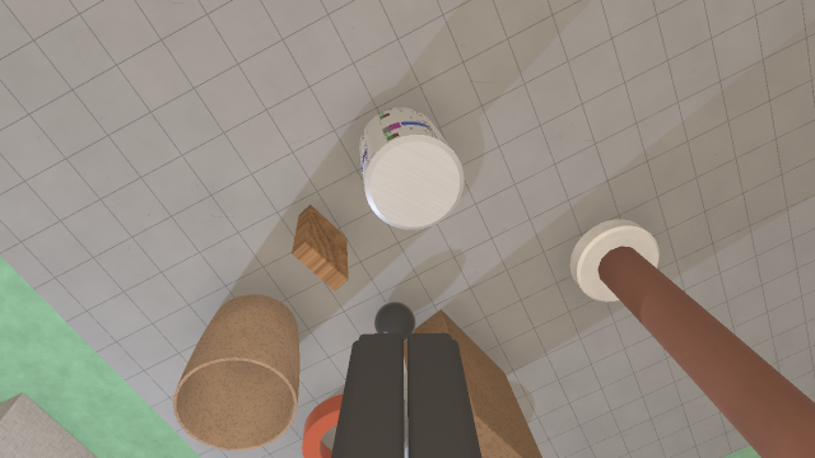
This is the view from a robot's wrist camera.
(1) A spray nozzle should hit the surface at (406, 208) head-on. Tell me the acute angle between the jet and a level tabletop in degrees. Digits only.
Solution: 90
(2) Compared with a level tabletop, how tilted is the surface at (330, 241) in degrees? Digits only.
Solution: 90
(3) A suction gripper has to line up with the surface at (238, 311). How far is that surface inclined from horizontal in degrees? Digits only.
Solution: 85
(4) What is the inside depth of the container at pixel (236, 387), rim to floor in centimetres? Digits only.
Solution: 11
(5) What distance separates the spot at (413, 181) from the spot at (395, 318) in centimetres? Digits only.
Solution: 18
